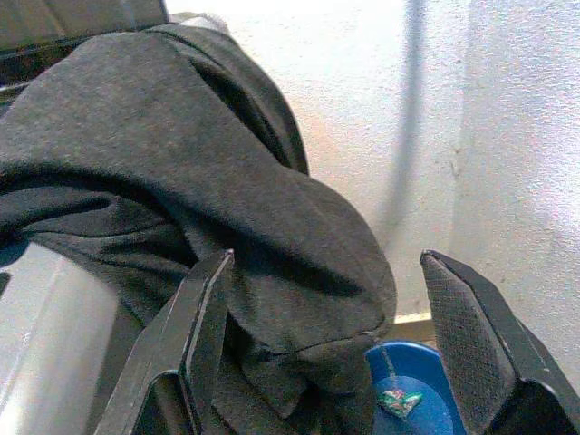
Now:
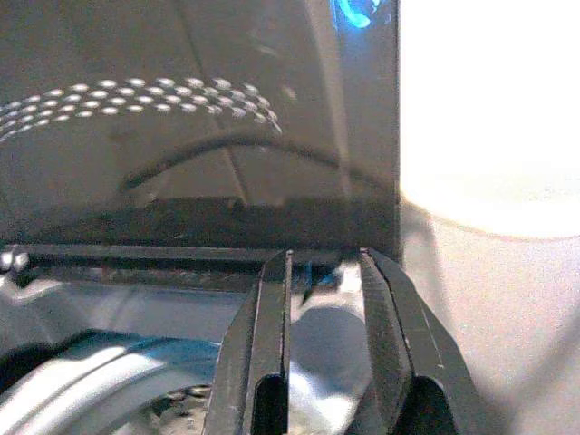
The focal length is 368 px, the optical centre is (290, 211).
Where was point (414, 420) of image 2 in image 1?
on the gripper
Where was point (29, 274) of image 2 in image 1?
out of view
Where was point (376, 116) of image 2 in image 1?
out of view
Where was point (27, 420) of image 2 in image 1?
out of view
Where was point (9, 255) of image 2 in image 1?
out of view
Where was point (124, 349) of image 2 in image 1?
out of view
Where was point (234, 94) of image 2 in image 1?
out of view
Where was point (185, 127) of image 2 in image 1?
out of view
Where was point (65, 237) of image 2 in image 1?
out of view
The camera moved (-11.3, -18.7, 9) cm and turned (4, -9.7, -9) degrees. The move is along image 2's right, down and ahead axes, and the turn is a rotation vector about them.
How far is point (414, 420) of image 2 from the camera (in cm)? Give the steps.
Match in image 1: it moves with the camera, so can't triangulate
Depth by eye ≈ 7.2 cm
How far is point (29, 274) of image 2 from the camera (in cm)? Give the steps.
Match in image 1: out of view, so can't triangulate
Depth by eye ≈ 33.9 cm
